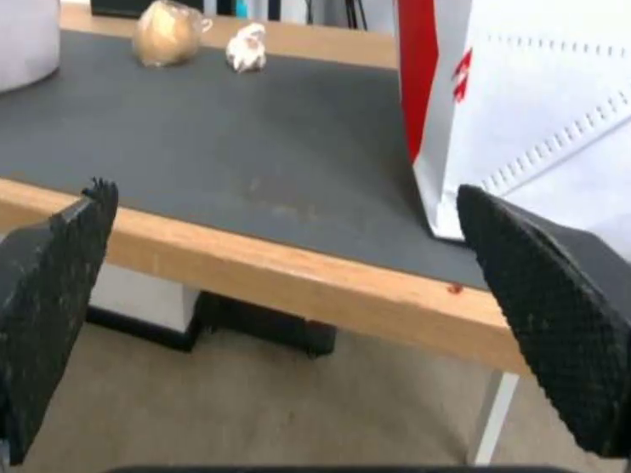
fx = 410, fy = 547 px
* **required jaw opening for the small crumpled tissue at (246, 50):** 0.054 meters
